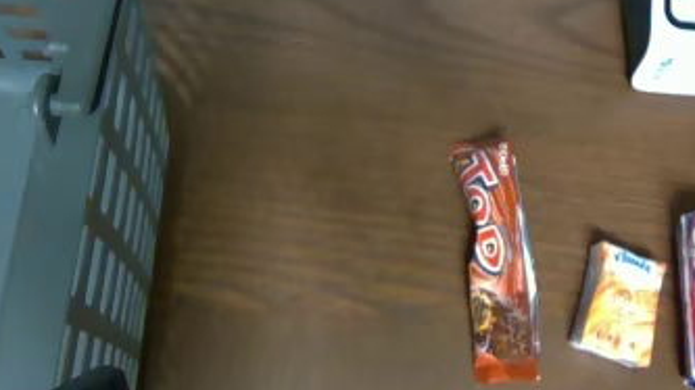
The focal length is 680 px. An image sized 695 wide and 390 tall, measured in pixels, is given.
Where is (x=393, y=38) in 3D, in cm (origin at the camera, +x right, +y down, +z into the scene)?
(3.7, -12.3, 53.0)

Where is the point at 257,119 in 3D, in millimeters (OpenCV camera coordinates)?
(-63, -55, 505)

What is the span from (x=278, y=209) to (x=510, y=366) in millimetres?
191

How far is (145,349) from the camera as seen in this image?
0.456 metres

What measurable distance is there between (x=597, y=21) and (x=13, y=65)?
0.438 m

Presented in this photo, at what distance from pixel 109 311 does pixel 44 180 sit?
137 millimetres

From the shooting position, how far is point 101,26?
0.221 m

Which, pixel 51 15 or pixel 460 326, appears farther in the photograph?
pixel 460 326

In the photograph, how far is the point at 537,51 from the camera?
532 millimetres

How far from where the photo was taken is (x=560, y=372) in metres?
0.454

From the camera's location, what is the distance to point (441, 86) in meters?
0.519

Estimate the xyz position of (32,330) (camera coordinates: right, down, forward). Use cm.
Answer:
(-9.0, 3.9, 21.3)

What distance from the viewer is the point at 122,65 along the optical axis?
0.326m

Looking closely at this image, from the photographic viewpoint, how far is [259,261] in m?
0.474

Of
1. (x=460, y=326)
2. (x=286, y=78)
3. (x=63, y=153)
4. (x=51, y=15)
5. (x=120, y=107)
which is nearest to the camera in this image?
(x=63, y=153)

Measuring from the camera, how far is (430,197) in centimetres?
49.1

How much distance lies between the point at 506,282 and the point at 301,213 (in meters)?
0.149

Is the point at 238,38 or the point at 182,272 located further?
the point at 238,38

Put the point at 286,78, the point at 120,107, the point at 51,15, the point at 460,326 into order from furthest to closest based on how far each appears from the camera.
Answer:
the point at 286,78 → the point at 460,326 → the point at 51,15 → the point at 120,107

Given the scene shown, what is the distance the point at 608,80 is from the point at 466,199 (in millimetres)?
161

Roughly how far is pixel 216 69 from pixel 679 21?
34.6 centimetres

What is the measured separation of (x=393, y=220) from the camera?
1.592 feet
